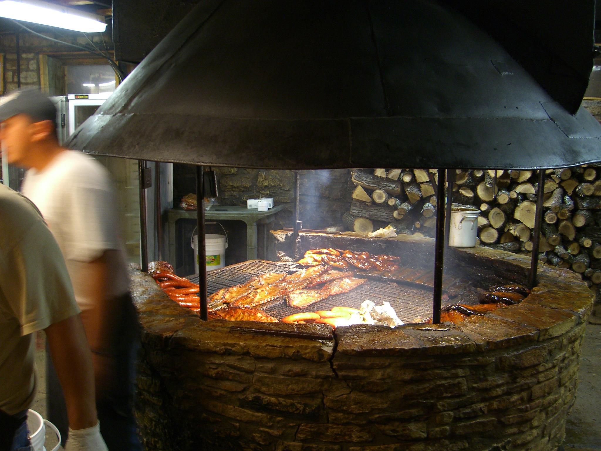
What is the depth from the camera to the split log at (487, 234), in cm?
646.1
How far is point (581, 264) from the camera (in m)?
6.090
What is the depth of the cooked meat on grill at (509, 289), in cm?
361.3
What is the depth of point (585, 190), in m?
5.891
